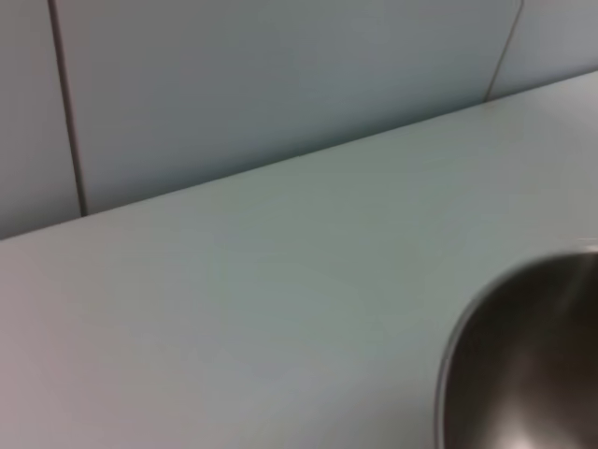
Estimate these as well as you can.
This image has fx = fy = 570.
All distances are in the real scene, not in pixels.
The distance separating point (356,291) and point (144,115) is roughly 16.3cm.
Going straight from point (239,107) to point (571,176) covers 26.3cm.
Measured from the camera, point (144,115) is 34.0cm away.
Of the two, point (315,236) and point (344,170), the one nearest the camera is point (315,236).
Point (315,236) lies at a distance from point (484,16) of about 25.5cm.
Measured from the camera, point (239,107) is 37.8cm away.
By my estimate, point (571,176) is 44.5cm from the camera.
